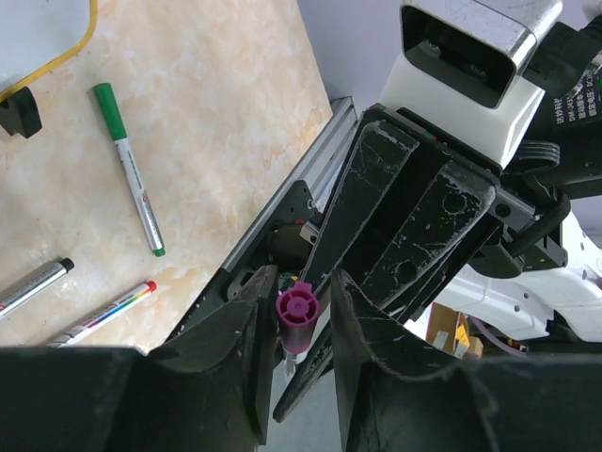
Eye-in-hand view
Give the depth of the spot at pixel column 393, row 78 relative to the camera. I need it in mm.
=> Roughly 167 mm from the viewpoint.
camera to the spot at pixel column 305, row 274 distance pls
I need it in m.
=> It's roughly 0.175 m from the lens.
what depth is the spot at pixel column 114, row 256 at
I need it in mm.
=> 316 mm, roughly.
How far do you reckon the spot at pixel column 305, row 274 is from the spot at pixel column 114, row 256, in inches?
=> roughly 8.0 in
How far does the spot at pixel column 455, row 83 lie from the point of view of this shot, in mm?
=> Around 152 mm.
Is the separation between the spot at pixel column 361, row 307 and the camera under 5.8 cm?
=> No.
